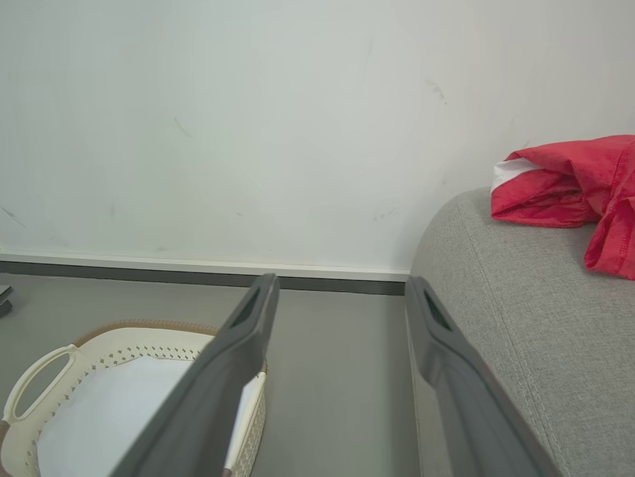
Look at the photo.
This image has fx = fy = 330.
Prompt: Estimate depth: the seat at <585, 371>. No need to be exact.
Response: About 19 cm.

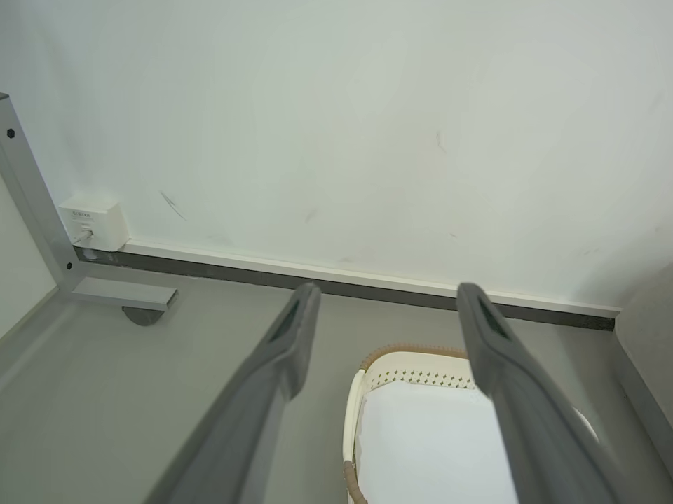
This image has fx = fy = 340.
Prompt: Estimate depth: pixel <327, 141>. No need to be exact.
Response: About 59 cm.

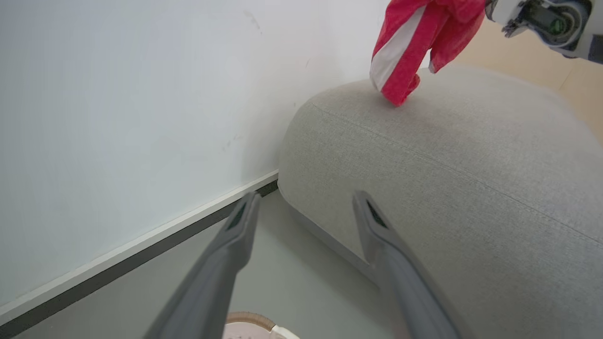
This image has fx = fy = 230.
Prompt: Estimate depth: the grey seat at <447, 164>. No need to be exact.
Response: About 31 cm.

